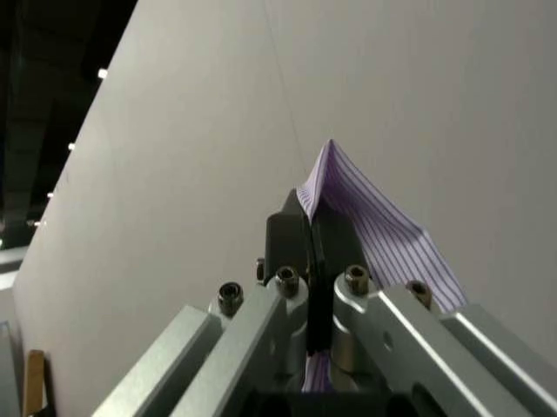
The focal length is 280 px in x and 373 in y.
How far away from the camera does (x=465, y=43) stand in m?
0.46

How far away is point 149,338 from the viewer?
122.7 centimetres

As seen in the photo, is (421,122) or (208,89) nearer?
(421,122)

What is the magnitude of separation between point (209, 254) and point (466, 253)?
701mm

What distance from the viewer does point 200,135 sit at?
3.053 ft

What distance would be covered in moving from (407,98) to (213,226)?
616 millimetres

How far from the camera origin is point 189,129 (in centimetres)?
97.0

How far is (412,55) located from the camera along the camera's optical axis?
20.05 inches

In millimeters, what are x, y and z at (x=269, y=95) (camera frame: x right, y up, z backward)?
(-18, 226, -742)

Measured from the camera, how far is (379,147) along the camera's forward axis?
551 millimetres

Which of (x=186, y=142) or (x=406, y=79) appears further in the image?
(x=186, y=142)

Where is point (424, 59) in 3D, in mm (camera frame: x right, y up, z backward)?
(262, 200, -497)

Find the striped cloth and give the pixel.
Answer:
[374,221]

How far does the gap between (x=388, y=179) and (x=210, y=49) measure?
2.142 feet

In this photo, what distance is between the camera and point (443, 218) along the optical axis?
0.47 m

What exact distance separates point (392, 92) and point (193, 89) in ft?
2.18

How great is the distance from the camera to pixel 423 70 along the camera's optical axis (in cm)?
49.9

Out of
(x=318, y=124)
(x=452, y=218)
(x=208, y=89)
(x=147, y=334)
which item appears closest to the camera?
(x=452, y=218)
